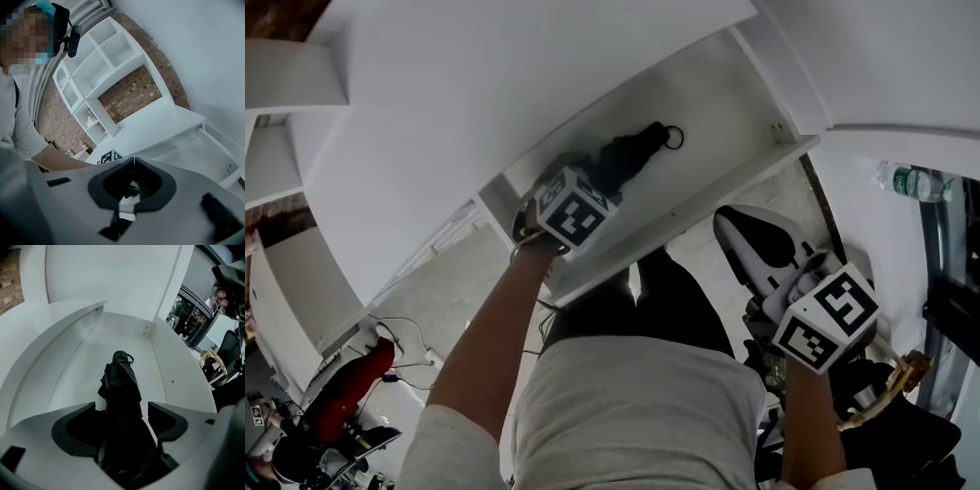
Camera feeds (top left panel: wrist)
### Which is nearer in depth, pixel column 191, row 157 or pixel column 71, row 109?
pixel column 191, row 157

### Range to the brick wall located at column 128, row 96? Give it in centimeters. Digits only.
90.2

### Based on this photo, what's the distance between the brick wall located at column 128, row 96 and pixel column 130, row 106? Give it in centimeters. Digits only.
13.5

### From the camera, how far is pixel column 182, row 105? Give it in centimeters. Digits only.
75.3

### From where this photo was taken, how far away is pixel column 130, row 106? Give it in centimeters. Digits only.
94.4

### does the camera sit more than 30 centimeters from pixel column 73, row 88
Return a boolean.
true

